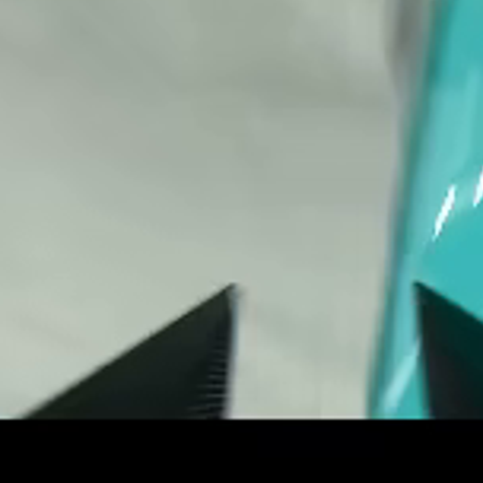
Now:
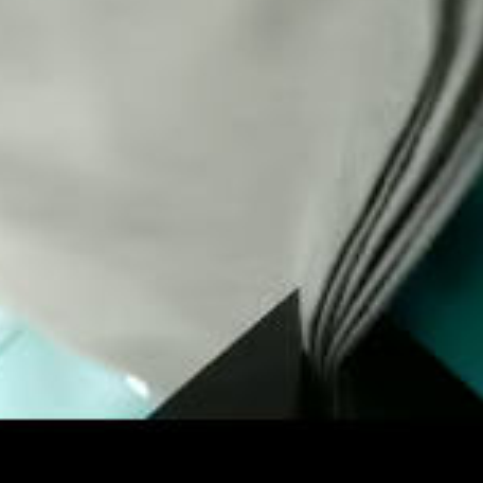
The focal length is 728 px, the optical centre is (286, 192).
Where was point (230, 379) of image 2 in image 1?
on the gripper
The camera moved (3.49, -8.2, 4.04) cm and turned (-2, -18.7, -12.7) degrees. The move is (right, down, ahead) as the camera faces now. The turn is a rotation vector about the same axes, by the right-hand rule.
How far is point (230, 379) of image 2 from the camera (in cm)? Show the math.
Same point in image 1: it moves with the camera, so can't triangulate
Estimated depth ≈ 14.0 cm
